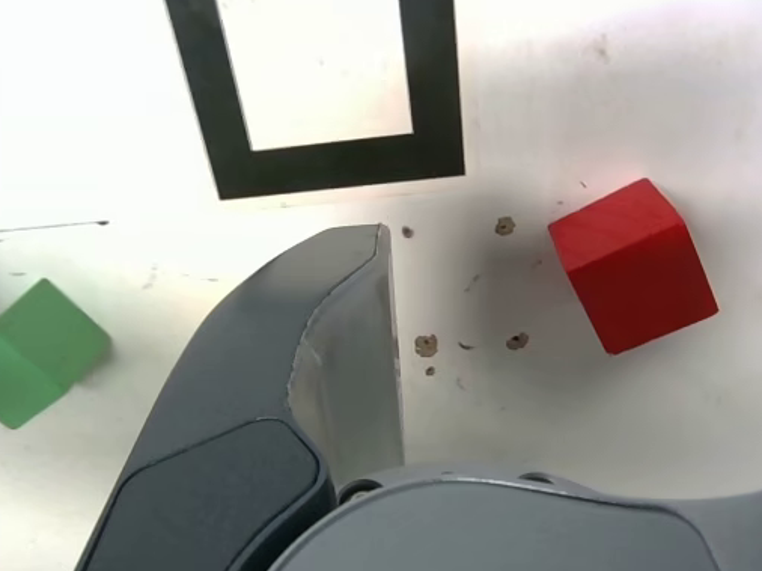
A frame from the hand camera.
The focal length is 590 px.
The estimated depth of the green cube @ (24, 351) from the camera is 23 centimetres.
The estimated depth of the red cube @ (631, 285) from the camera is 19 centimetres.
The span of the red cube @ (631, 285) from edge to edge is 4 centimetres.
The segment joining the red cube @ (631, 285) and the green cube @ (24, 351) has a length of 23 centimetres.
